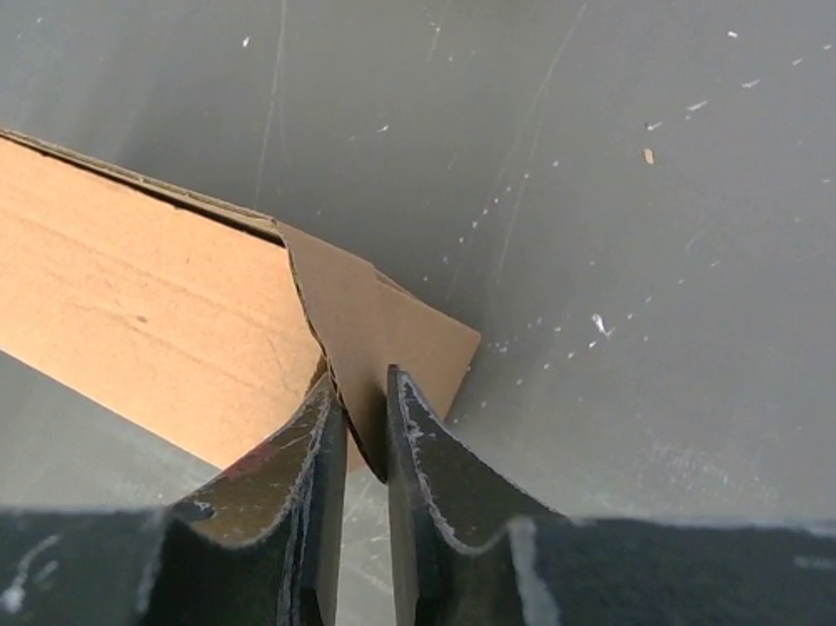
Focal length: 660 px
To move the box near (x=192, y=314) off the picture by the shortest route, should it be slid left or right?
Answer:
left
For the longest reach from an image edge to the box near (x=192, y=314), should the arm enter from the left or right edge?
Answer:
right
